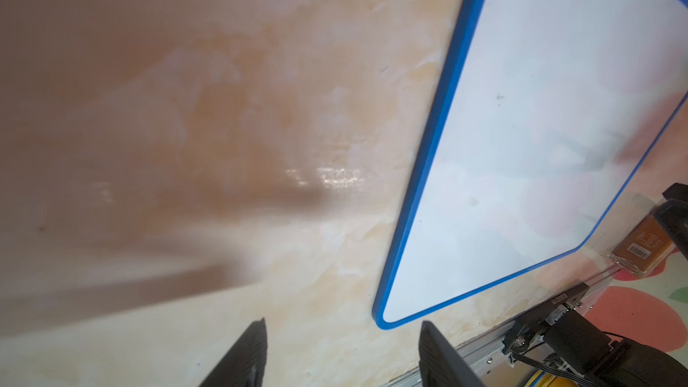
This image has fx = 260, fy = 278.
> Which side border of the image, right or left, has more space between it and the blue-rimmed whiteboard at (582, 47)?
Left
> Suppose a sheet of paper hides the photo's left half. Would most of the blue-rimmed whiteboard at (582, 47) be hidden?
No
